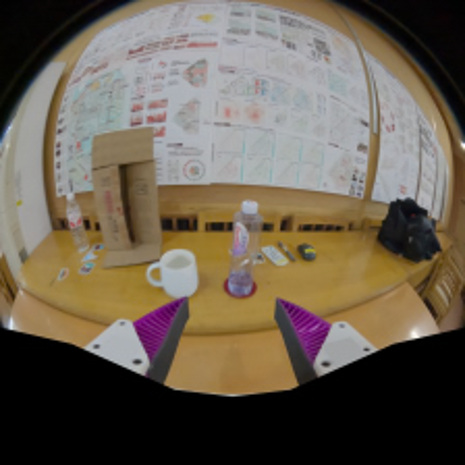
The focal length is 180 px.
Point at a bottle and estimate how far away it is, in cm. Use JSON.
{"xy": [248, 221], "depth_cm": 34.8}
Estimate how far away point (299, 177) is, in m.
0.73
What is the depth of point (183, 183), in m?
0.68
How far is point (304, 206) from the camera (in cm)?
81.5
